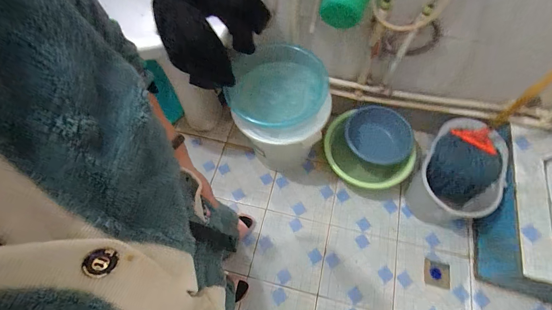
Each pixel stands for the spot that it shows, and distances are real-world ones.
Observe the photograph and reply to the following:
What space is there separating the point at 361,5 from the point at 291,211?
0.856 meters

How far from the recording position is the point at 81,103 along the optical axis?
193 millimetres

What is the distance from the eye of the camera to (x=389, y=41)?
0.971 meters

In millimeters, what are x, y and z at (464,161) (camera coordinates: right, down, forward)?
(742, 25, 1102)

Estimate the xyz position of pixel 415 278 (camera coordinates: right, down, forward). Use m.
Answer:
(0.578, 0.511, 1.158)

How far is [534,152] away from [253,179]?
1164mm

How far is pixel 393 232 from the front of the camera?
1.233 meters

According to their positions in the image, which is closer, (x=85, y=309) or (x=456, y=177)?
(x=85, y=309)

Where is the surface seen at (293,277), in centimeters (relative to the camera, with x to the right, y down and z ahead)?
(7.3, 51.2, 117.2)

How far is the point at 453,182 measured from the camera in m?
1.138

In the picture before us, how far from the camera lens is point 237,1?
779 mm

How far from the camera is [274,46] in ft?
3.439

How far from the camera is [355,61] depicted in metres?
1.082

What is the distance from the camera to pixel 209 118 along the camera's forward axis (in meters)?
1.372

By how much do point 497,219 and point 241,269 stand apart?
1036 millimetres

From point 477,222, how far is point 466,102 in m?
0.491

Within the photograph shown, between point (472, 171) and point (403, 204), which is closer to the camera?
point (472, 171)

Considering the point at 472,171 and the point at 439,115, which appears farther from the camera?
the point at 439,115

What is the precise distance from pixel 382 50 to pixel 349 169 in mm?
513

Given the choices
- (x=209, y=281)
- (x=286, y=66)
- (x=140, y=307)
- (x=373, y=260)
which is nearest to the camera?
(x=140, y=307)

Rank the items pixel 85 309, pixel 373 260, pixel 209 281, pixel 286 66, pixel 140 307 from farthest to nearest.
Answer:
pixel 373 260
pixel 286 66
pixel 209 281
pixel 140 307
pixel 85 309

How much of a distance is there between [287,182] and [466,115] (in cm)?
80.6

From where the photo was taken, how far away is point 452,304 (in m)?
1.096
